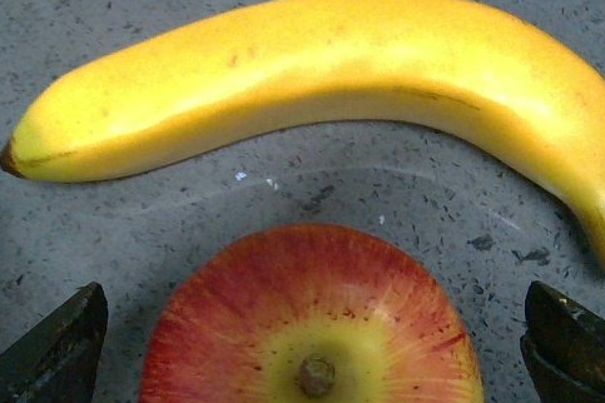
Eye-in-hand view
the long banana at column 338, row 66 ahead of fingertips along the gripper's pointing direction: 2.5 inches
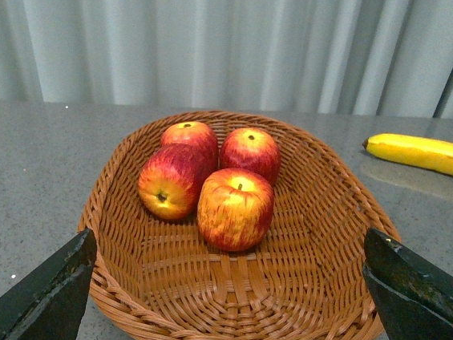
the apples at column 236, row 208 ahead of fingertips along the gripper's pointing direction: 5.0 inches
